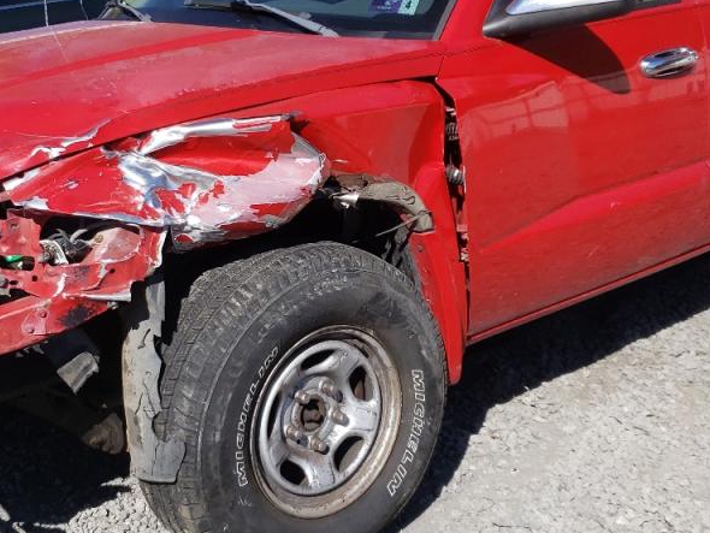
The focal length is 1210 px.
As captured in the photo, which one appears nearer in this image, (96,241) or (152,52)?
(96,241)

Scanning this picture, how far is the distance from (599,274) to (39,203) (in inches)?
82.7

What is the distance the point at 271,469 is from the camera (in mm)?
3164

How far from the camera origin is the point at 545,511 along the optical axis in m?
3.79

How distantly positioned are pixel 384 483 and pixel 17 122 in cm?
140

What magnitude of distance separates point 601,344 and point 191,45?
236 centimetres

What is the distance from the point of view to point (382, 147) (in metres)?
3.31

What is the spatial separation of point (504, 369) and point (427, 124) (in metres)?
1.70

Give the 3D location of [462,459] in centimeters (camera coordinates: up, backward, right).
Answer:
(-65, -413, 36)

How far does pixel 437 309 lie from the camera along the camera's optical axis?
11.7ft

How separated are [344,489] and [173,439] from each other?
0.61 metres

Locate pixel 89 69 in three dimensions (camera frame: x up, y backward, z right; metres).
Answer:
(0.55, -3.33, -0.74)

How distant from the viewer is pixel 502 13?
3.62 m

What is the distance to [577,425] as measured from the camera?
435 centimetres

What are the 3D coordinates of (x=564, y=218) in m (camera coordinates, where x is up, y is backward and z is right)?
(0.15, -3.86, 0.66)

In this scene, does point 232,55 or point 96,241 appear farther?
point 232,55

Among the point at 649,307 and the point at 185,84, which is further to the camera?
the point at 649,307

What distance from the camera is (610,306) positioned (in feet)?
18.2

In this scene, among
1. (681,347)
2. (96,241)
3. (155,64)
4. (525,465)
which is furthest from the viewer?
(681,347)

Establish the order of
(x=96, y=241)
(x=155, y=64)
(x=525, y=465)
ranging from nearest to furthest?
(x=96, y=241) < (x=155, y=64) < (x=525, y=465)

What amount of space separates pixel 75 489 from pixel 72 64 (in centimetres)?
145

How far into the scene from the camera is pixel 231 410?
298 centimetres

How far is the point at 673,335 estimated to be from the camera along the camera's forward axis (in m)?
5.19
